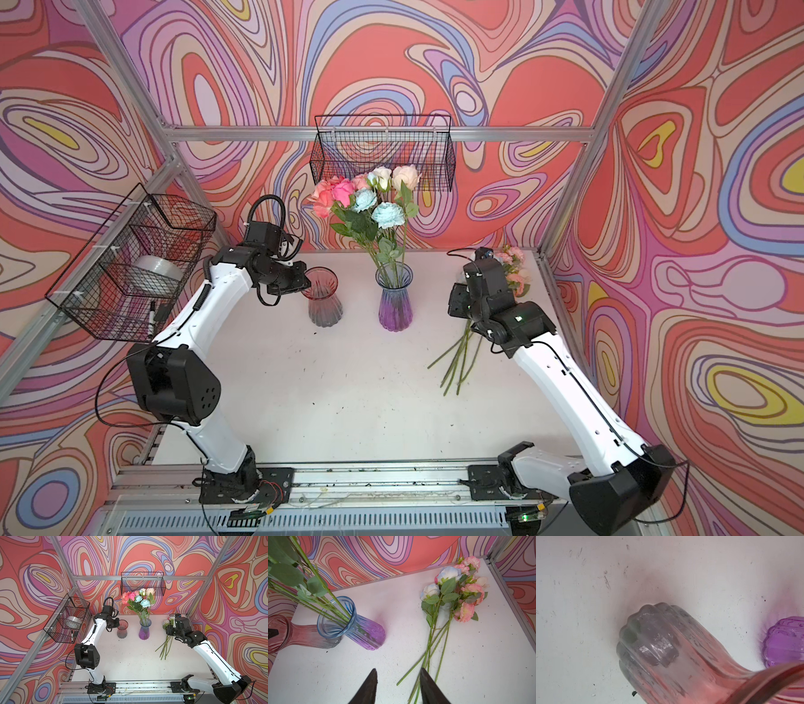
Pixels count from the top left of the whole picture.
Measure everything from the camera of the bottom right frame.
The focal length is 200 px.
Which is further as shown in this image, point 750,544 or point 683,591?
point 750,544

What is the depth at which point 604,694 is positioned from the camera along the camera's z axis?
27.1cm

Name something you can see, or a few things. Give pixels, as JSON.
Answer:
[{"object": "empty pink glass vase", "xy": [680, 669]}]

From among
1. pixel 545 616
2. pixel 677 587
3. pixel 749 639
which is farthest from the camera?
pixel 749 639

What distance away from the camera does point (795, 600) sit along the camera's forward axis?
1.126ft

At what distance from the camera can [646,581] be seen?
11.35 inches

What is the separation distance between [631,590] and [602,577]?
0.039 m

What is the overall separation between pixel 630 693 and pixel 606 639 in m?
0.075

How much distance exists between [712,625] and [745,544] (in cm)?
13.7

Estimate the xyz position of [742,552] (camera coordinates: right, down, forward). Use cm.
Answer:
(12.0, -10.3, 32.4)

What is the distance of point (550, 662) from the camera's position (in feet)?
0.854

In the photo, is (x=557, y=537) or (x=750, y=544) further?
(x=750, y=544)

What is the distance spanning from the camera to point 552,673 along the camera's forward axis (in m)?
0.260

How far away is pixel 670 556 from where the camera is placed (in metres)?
0.297

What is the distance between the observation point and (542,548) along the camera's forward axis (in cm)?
26.4

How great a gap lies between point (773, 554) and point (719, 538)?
0.342ft

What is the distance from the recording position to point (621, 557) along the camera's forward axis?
282 mm

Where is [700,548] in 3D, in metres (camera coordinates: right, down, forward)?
(0.047, -0.101, 0.308)
